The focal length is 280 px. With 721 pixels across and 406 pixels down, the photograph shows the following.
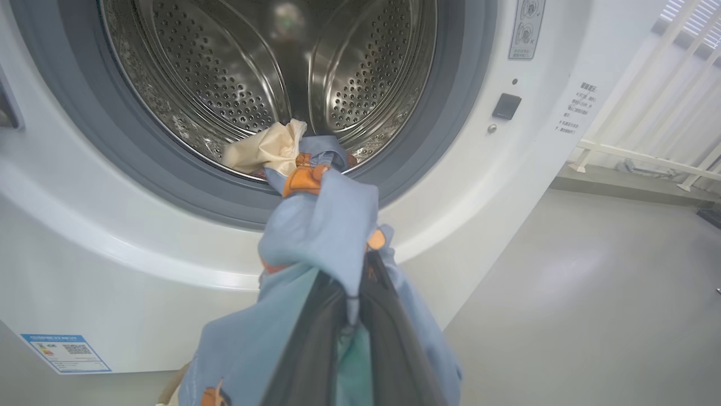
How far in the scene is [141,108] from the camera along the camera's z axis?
0.276m

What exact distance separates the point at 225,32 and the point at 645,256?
1.565m

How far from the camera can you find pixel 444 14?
23.4cm

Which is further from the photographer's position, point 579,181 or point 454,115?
point 579,181

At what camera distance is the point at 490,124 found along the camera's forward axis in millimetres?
273

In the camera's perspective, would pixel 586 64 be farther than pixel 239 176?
No

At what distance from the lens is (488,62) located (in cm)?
23.4

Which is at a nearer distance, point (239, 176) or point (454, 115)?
point (454, 115)

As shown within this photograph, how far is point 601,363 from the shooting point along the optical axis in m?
0.623

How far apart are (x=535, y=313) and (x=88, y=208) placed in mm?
886

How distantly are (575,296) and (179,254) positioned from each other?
982 millimetres

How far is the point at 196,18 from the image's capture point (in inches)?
17.92

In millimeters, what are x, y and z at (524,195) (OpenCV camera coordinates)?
(190, -23, 318)

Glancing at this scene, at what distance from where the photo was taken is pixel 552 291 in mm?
786

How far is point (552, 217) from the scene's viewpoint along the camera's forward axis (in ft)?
3.679

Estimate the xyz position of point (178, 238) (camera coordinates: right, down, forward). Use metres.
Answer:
(-0.202, 0.025, 0.303)

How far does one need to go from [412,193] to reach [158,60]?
51.3cm

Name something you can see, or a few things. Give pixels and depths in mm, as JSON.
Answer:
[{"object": "steel drum", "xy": [226, 73], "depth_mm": 515}]
